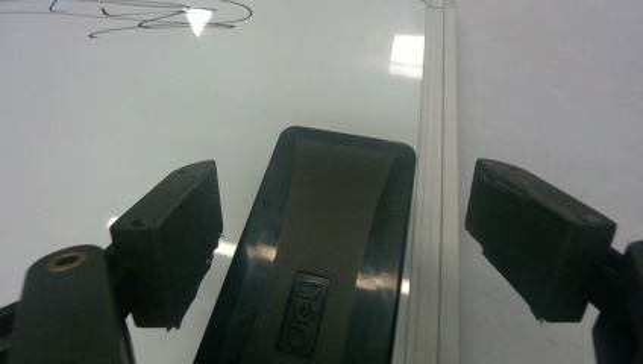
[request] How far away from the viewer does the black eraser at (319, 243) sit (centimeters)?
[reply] 10.0
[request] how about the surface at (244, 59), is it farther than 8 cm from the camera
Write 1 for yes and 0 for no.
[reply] 1
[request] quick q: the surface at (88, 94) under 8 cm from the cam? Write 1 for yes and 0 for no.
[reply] 0
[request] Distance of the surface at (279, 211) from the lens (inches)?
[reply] 4.1
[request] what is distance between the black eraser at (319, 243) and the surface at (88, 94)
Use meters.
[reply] 0.167
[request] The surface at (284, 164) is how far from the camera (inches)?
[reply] 4.5
